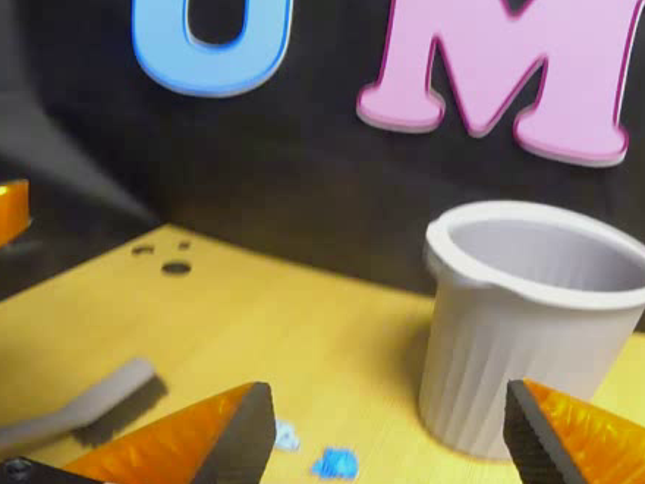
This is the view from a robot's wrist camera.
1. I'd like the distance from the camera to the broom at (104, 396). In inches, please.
16.6 in
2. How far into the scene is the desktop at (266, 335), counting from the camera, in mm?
657 mm
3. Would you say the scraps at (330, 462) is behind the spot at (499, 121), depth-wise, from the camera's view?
no
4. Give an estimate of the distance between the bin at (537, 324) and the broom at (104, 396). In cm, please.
41.2 cm
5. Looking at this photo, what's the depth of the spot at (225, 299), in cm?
73.2 cm
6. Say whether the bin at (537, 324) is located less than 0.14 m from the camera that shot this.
no
